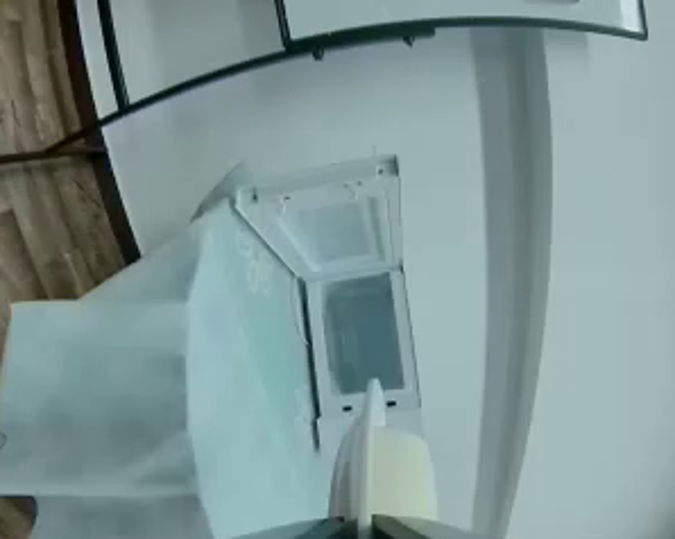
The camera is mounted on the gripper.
(1) Depth comparison between point (537, 433) and point (186, 234): which is farther?
Solution: point (537, 433)
(2) How far does point (261, 143) lie from the point of view of this shot?
Solution: about 111.0 cm
(3) Say which is nearer to the lens: point (533, 302) or point (71, 460).
Solution: point (71, 460)
(4) How much distance lies between point (71, 460) and point (186, 234), point to point?
Solution: about 30.4 cm
(5) how about point (465, 134), is it farther than 69 cm from the camera
Solution: yep
(6) Guess how far point (594, 150) is from the lens.
Solution: about 88.4 cm
